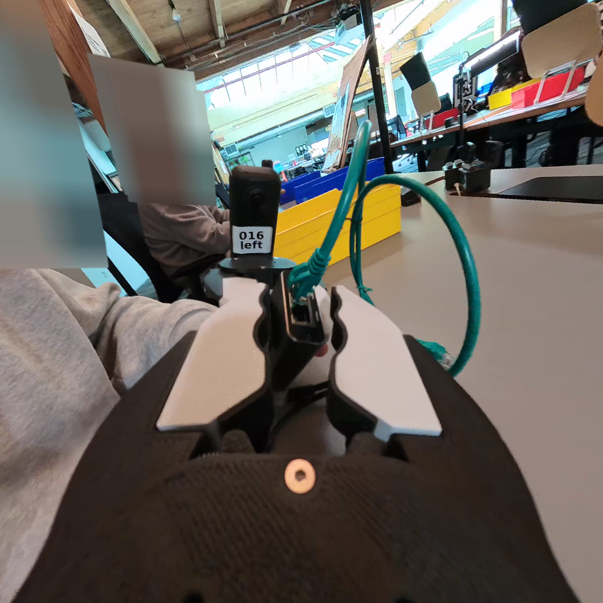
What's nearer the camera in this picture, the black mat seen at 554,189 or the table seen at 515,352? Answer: The closer one is the table.
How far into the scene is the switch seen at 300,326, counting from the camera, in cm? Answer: Somewhere near 13.1 cm.
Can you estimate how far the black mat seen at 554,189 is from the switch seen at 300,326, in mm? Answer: About 599 mm.
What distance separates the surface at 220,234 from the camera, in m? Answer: Roughly 1.018 m from the viewpoint.
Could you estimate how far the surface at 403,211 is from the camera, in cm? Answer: Somewhere near 64.6 cm.
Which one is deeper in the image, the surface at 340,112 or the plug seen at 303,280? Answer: The farther one is the surface at 340,112.
